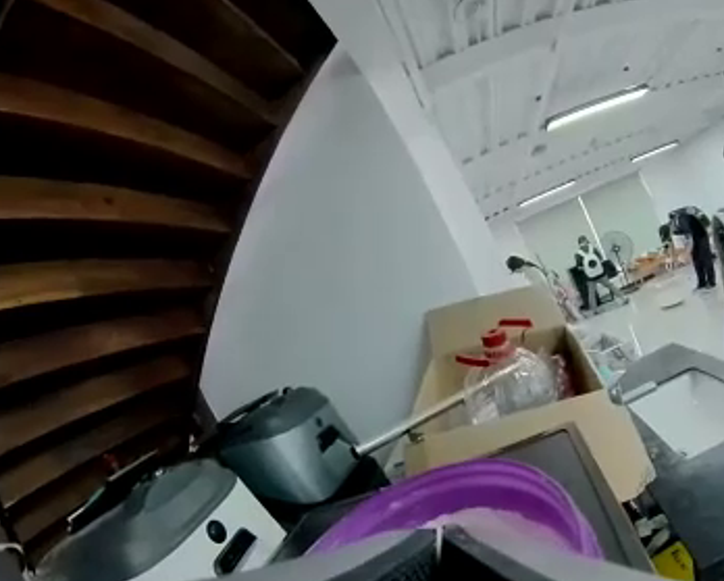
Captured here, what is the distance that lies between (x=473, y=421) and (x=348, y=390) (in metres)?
0.887

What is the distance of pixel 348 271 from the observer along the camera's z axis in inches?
59.78

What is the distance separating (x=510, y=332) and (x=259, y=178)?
138.3cm

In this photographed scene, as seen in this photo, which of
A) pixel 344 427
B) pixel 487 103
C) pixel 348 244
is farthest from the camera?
pixel 487 103

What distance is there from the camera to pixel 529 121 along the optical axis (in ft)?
10.016

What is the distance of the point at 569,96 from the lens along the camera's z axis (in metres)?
2.663

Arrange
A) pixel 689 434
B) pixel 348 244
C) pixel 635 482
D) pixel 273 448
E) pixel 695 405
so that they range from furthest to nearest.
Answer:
1. pixel 348 244
2. pixel 273 448
3. pixel 695 405
4. pixel 689 434
5. pixel 635 482

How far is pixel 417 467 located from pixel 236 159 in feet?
4.963

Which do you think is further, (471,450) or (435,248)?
(435,248)

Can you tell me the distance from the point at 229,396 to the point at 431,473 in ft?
6.169

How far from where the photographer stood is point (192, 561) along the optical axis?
0.453 m

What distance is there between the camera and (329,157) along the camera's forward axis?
153.9 cm

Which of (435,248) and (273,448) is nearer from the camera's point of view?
(273,448)

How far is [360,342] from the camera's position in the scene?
1.508 metres

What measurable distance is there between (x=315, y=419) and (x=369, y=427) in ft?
1.443

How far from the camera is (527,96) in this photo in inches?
101.95

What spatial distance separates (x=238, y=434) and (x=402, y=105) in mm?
1805

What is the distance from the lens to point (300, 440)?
107.2cm

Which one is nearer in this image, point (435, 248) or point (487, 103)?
point (435, 248)

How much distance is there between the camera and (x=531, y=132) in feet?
10.791

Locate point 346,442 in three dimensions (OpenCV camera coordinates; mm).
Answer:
(-87, 636, 1249)

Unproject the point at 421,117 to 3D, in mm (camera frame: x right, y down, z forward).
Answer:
(329, -1111, 1968)

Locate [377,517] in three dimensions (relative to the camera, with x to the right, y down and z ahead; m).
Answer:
(0.004, 0.140, 0.165)
